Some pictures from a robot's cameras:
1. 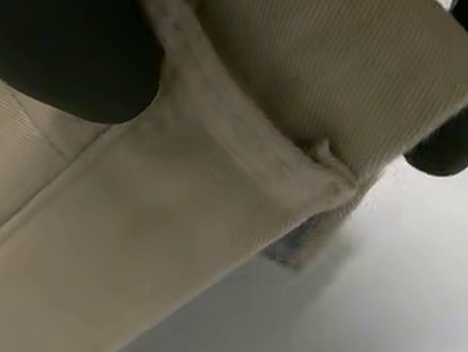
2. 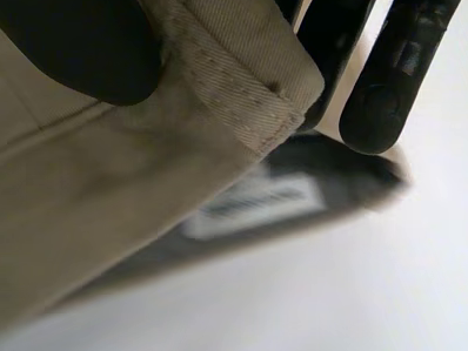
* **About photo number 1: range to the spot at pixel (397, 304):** 0.27 m
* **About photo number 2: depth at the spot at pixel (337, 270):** 0.34 m
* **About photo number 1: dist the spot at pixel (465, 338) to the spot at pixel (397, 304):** 0.03 m
